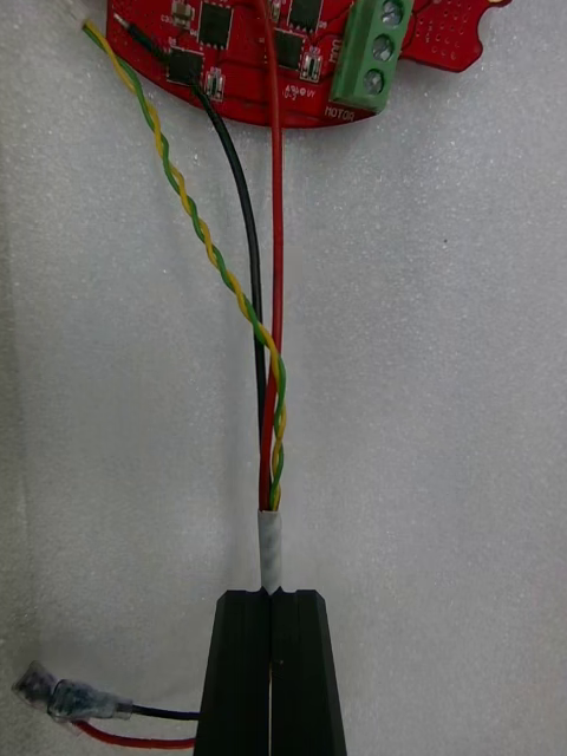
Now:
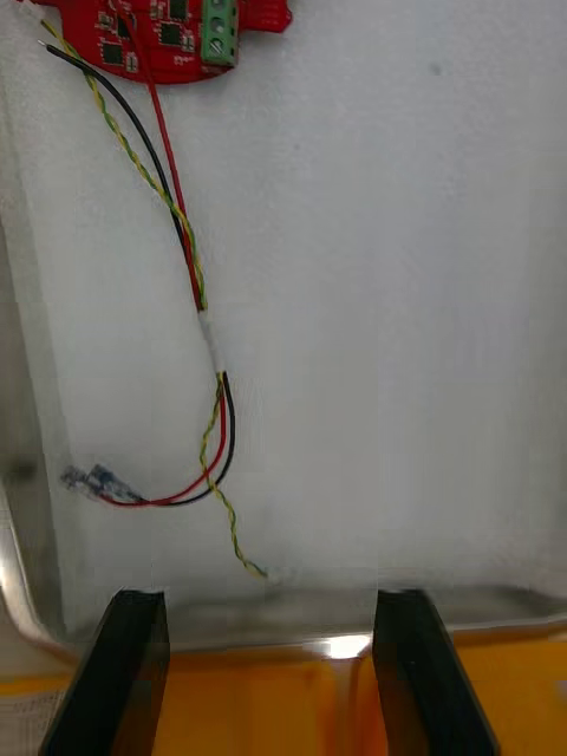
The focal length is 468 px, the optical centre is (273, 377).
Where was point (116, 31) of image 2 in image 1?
[197, 32]
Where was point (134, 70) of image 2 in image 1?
[216, 97]
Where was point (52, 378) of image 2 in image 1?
[19, 542]
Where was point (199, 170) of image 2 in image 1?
[293, 261]
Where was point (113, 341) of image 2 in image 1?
[123, 497]
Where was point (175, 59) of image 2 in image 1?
[286, 90]
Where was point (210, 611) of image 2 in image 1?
out of view
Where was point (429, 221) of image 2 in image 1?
out of view
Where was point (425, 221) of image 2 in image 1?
out of view
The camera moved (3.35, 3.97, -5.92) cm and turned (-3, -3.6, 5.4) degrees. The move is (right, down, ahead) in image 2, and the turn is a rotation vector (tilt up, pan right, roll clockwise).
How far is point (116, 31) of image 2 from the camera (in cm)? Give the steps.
In image 1: (197, 32)
Lens distortion: too large to triangulate
Depth ~ 14.2 cm
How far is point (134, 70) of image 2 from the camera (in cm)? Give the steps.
In image 1: (216, 97)
Lens distortion: small
With the camera's turn undone = (216, 97) rotated by (3, 3.6, -5.4) degrees = (216, 70)
Disparity in x = 216 - 134 = 82 px
Pixels from centre = 216 - 273 = -57 px
Depth = (focal length * move right - pixels from centre * move ahead) / disparity = (468 * 3.35 - (-57) * (-5.92)) / 82 = (1567.8 - 337.44) / 82 = 1230.36 / 82 = 15.0 cm
